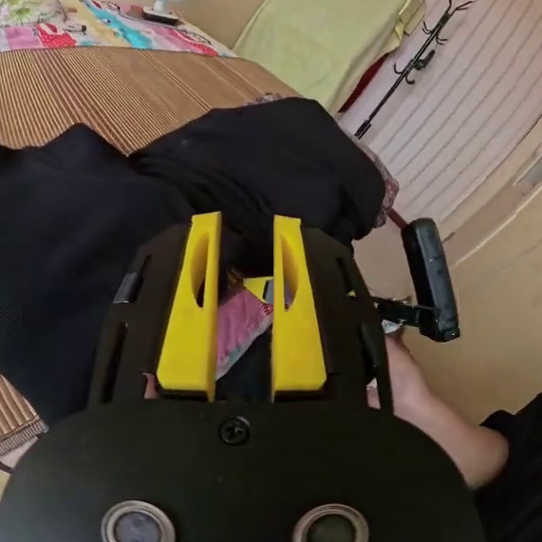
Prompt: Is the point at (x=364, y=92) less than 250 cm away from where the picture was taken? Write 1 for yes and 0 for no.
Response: 1

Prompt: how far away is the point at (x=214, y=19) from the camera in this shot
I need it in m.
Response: ~1.297 m

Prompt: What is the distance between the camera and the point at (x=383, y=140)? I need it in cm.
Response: ~189.8 cm

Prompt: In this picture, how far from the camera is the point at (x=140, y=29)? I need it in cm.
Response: ~72.3 cm

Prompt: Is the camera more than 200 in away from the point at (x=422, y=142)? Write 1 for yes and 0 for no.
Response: 0

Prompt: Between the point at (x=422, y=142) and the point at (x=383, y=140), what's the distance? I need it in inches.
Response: ~13.0 in

